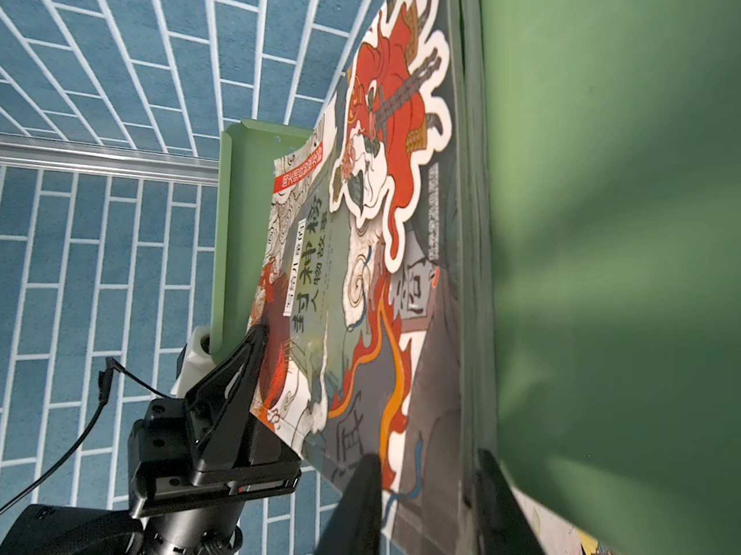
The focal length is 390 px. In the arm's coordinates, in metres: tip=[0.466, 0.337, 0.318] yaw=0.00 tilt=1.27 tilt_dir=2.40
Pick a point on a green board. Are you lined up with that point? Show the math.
Green board: pixel (723, 37)
Going straight down, the gripper lands at: (442, 466)
Error right in the image ≈ 0.066 m
Error up in the image ≈ 0.072 m
Image right, in the arm's axes = (cos(yaw), sin(yaw)) = (cos(0.00), sin(0.00)) = (1.000, 0.000)
Image up, in the arm's axes = (-sin(yaw), cos(yaw)) = (0.000, 1.000)
Move = error right · image right + error up · image up = 0.066 · (1.000, 0.000) + 0.072 · (0.000, 1.000) = (0.066, 0.072) m
New position = tip + move = (0.466, 0.337) + (0.066, 0.072) = (0.532, 0.409) m
Distance to move = √(0.066² + 0.072²) = 0.098 m
Lined up (within 0.02 m)? 0.098 ≥ 0.02, so no
